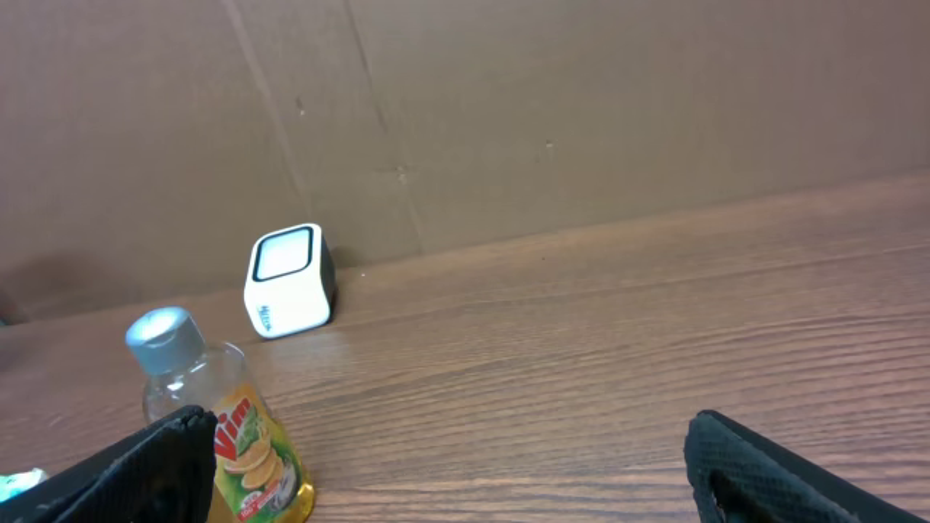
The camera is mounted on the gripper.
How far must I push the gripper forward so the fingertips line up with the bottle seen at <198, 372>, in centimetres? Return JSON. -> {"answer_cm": 13.5}
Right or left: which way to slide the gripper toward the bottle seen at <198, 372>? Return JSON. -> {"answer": "left"}
